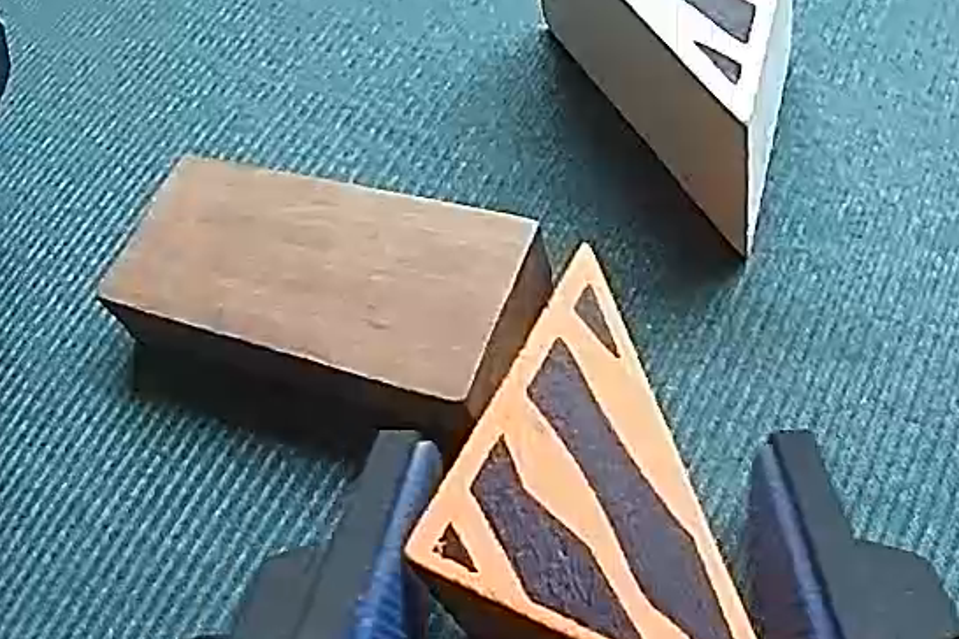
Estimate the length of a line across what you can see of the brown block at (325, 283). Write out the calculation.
Real size ≈ 3.1 cm
Opposite edges: (294, 402), (351, 185)
Size in pixels = √((351 − 294)² + (402 − 185)²) = 224 px
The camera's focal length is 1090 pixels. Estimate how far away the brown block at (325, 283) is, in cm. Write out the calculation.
Distance from the camera = focal length × real size ÷ size in pixels = 1090 × 3.1 ÷ 224 = 15.1 cm
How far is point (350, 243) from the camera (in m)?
0.145
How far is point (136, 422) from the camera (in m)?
0.146
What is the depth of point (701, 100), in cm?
13.7
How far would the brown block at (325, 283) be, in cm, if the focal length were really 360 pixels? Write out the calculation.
Distance from the camera = focal length × real size ÷ size in pixels = 360 × 3.1 ÷ 224 = 5.0 cm
